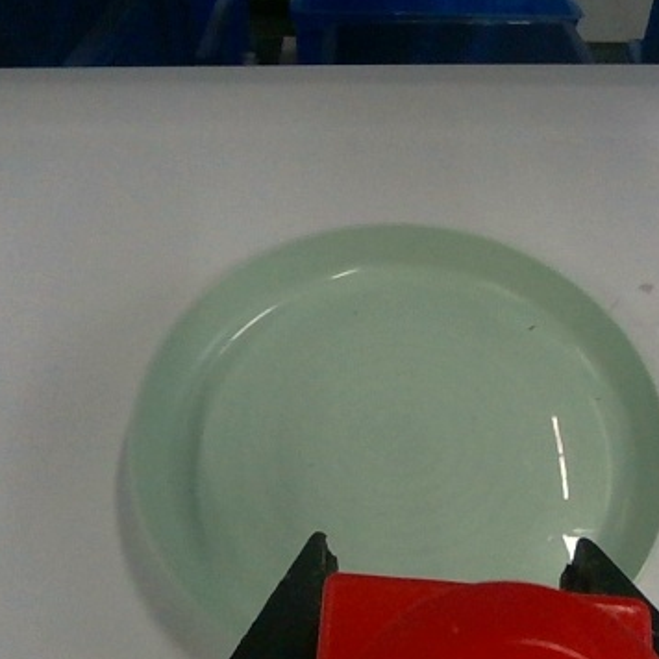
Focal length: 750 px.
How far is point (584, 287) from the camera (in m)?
0.32
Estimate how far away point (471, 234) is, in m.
0.31
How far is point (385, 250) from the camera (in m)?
0.31
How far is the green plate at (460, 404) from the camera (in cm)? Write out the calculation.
Actual size: about 18.5 cm
Endpoints: (127, 459), (646, 375)
Apparent size = sqrt((646 - 127)^2 + (459 - 375)^2) = 526 px
Distance = focal length * actual size / apparent size = 750 * 18.5 / 526 = 26.4 cm
